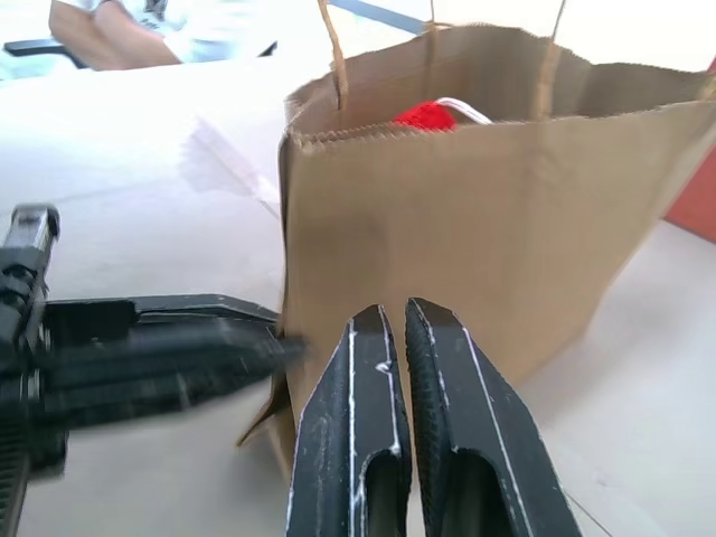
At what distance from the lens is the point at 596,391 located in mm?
227

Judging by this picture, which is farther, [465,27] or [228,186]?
[228,186]

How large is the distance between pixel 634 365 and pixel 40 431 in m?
0.270

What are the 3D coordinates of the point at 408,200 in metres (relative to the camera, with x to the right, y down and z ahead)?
(0.016, -0.019, 0.122)

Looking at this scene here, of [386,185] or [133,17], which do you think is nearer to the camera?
[386,185]

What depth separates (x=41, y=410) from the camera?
0.104 m

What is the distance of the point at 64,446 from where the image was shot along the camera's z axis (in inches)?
4.53

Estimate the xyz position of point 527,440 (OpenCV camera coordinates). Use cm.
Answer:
(2.4, 2.4, 6.0)

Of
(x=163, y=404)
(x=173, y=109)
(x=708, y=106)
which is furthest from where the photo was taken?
(x=173, y=109)

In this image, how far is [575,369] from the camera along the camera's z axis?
236 mm

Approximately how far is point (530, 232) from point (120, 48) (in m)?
0.935

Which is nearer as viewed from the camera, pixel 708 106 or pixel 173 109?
pixel 708 106

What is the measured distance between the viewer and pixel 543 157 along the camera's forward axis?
146mm

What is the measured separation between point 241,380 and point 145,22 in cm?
96.5

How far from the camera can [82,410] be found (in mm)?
107

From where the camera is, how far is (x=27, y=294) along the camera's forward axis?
12.6 cm

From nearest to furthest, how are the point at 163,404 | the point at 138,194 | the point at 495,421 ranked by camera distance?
1. the point at 495,421
2. the point at 163,404
3. the point at 138,194

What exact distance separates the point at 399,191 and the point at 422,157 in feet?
0.036

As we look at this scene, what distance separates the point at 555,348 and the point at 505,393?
19.1 centimetres

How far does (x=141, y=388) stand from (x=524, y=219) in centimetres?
13.4

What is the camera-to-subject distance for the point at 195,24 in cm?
83.5

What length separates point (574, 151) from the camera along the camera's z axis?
155mm

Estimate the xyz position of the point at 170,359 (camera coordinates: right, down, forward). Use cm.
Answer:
(-4.9, 2.5, 11.8)
